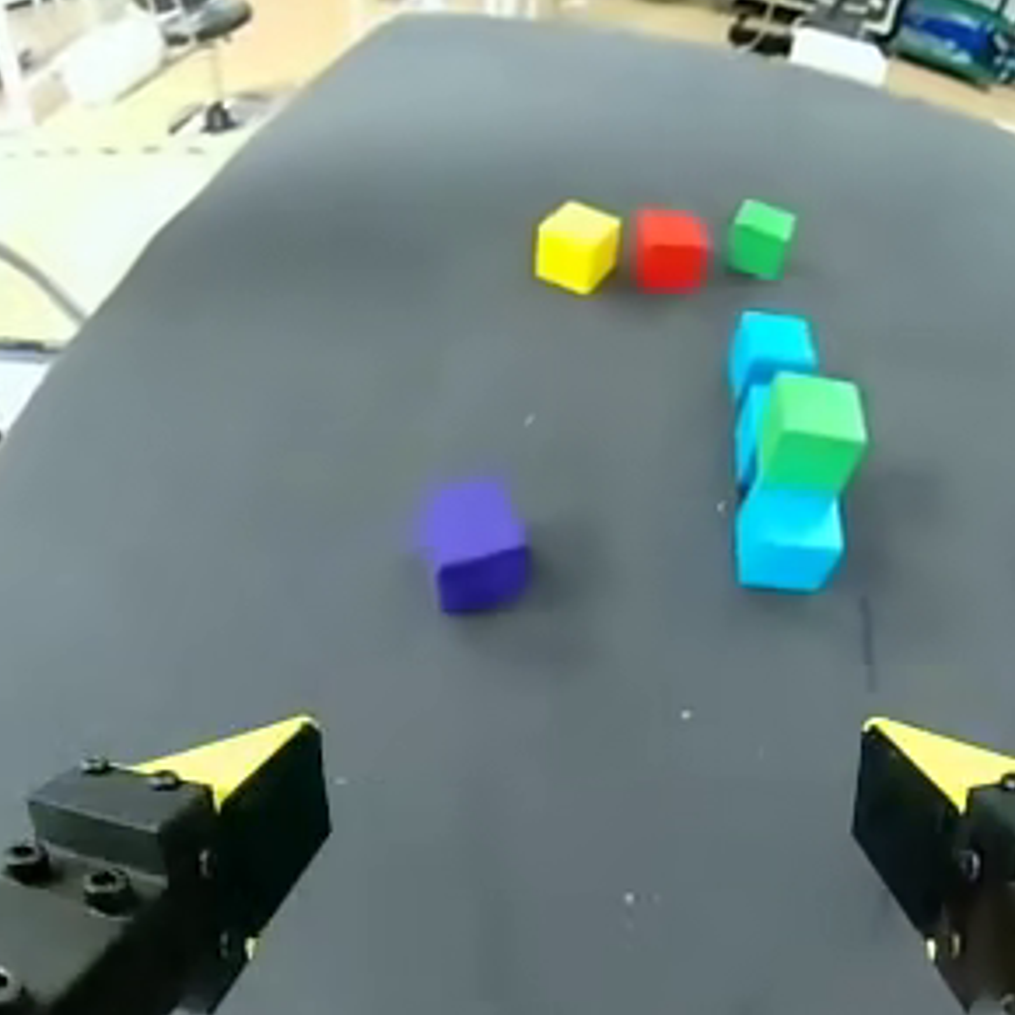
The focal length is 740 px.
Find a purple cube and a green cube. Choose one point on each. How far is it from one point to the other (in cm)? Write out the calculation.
Purple cube: at (474, 533), depth ≈ 23.1 cm
Green cube: at (817, 425), depth ≈ 24.0 cm
Difference in the image plane ≈ 11.7 cm
Depth difference = 24.0 − 23.1 = 0.9 cm
Total distance = √(difference in the image plane² + depth difference²) = √(11.7² + 0.9²) = 11.7 cm
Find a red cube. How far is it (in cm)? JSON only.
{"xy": [670, 236], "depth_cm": 35.4}
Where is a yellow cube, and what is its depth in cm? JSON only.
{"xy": [575, 250], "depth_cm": 34.4}
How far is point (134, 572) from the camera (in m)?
0.232
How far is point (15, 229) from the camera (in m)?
1.569
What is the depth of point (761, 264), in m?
0.386
